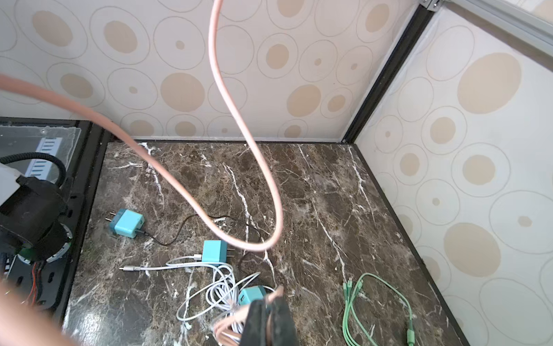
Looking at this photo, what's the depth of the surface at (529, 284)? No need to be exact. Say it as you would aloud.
Forty-two centimetres.

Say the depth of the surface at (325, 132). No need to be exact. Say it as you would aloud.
Eighty-two centimetres.

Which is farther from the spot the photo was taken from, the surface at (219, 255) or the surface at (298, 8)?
The surface at (298, 8).

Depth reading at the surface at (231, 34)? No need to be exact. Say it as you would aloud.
Fifty-one centimetres.

